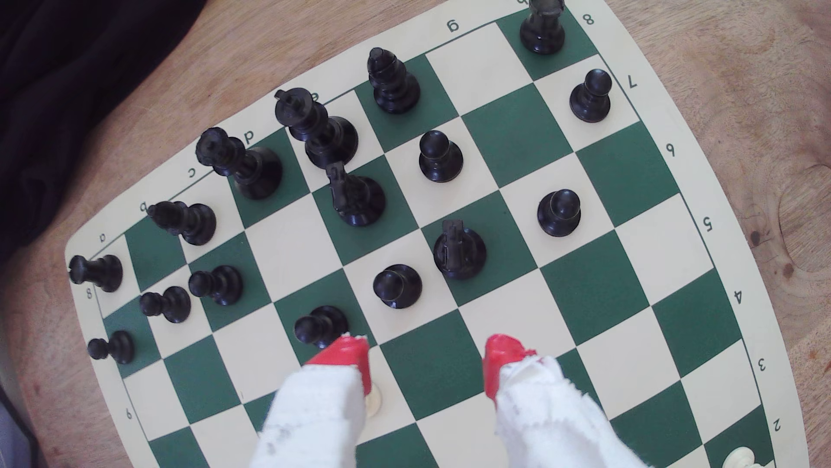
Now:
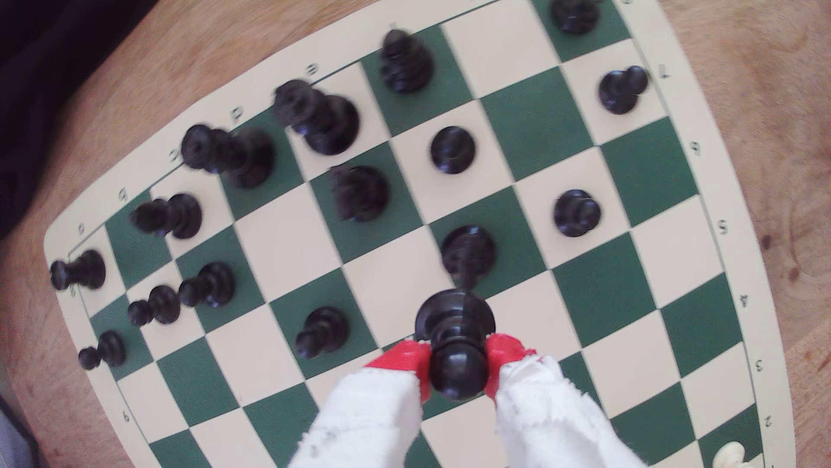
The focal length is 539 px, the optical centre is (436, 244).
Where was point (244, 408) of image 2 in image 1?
[245, 405]
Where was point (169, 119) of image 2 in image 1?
[188, 142]
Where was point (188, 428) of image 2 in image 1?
[189, 425]
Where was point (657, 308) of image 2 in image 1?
[650, 305]
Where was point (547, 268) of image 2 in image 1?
[536, 267]
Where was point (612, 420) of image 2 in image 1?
[612, 421]
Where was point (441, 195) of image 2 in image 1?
[432, 201]
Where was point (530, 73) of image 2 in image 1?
[507, 91]
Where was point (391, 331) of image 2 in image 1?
[389, 328]
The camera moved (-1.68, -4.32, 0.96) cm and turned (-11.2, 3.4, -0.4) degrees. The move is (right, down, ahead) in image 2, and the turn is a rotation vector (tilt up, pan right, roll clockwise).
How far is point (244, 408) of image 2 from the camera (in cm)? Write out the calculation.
Same point in image 1: (245, 405)
Lens distortion: too large to triangulate
Depth by eye ≈ 22.3 cm
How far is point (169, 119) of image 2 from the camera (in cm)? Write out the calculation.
Same point in image 1: (188, 142)
Lens distortion: too large to triangulate
Depth by eye ≈ 21.5 cm
